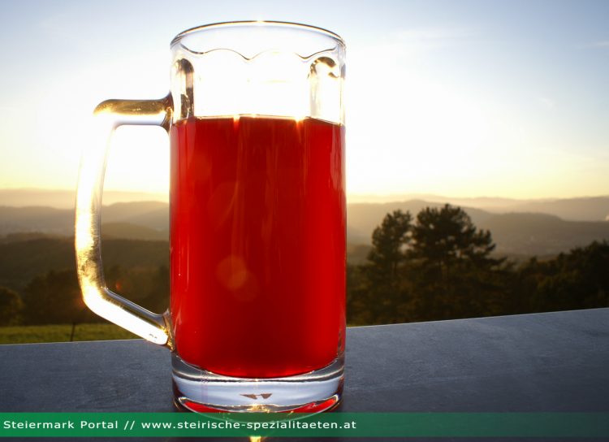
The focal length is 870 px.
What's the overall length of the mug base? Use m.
0.077
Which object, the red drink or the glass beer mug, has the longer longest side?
glass beer mug
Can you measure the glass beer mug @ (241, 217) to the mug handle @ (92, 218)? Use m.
0.091
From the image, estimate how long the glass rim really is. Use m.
0.079
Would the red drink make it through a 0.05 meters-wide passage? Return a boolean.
false
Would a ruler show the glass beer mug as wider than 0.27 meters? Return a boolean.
false
